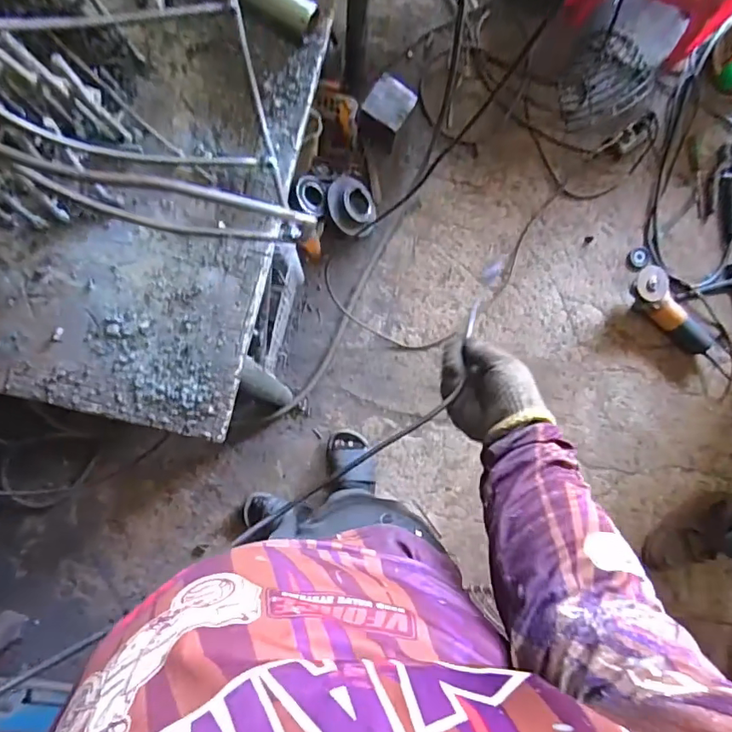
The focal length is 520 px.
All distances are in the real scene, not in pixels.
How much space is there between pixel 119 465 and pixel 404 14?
1.28m

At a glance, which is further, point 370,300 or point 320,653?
point 370,300

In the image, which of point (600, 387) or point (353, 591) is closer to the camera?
point (353, 591)

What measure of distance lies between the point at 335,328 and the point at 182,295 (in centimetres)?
90.1

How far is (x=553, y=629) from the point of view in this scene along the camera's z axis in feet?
0.95

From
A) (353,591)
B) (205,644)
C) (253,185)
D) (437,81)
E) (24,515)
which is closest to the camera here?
(205,644)

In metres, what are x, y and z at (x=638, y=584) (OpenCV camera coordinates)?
(0.186, 0.149, 0.331)

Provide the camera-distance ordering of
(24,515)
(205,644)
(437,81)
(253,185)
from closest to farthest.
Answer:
(205,644) → (253,185) → (24,515) → (437,81)

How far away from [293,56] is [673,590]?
148.4 cm

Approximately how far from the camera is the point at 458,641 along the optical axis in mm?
308

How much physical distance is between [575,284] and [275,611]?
125.2 centimetres

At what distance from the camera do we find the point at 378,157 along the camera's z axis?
52.56 inches

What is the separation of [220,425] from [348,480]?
2.811 feet

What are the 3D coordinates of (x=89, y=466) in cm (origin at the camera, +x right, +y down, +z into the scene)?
(-65.1, 24.1, 122.1)

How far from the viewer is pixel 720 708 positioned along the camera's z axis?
0.17 m

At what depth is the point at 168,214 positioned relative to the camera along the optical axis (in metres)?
0.40

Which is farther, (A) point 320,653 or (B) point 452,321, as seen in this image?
(B) point 452,321

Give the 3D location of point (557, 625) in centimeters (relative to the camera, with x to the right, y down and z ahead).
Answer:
(11.6, 15.6, 29.1)

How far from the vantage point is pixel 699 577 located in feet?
4.27

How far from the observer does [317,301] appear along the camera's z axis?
1.28 metres

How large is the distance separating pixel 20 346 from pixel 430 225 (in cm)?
109.3

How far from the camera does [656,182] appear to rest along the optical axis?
1.34m

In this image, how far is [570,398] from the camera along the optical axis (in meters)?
1.32
